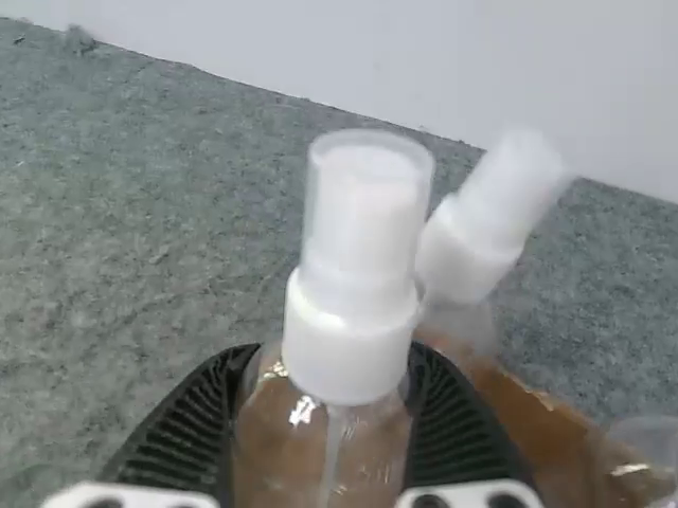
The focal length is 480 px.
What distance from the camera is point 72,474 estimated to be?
192 mm

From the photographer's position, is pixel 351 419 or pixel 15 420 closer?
pixel 351 419

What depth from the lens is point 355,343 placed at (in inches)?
3.77

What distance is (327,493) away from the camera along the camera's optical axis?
11.0cm

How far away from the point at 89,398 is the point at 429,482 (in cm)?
18.5

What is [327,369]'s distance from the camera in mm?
100

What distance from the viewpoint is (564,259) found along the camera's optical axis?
31.0cm

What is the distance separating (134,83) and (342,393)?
1.237ft

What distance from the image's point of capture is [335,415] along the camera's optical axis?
10.7 cm

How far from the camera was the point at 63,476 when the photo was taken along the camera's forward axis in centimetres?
19.1

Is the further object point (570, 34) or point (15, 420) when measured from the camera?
point (570, 34)

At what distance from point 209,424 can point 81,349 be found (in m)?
0.165

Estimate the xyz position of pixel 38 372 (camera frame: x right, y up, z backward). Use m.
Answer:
(-0.140, -0.053, -0.217)

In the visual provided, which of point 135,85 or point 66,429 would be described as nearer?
point 66,429

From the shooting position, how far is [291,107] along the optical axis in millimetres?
384

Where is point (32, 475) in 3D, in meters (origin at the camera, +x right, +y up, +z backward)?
(-0.126, -0.088, -0.189)

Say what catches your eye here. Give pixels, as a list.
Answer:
- clear bottle (339, 350)

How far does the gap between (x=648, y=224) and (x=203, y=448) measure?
348mm
